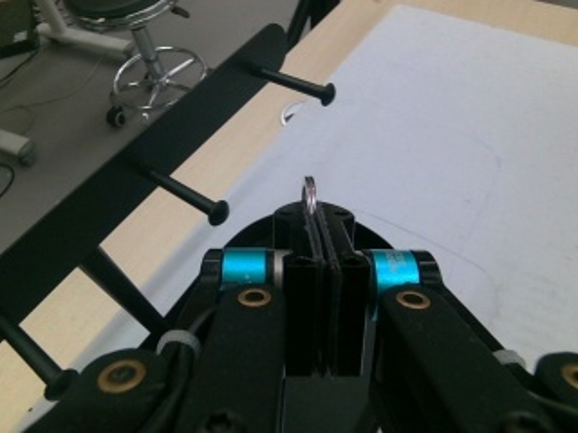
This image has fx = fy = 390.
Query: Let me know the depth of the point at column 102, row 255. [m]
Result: 0.159
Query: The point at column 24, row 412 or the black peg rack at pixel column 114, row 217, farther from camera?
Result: point at column 24, row 412
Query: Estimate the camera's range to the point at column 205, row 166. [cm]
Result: 41.1
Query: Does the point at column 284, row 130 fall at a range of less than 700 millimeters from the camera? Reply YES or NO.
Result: YES
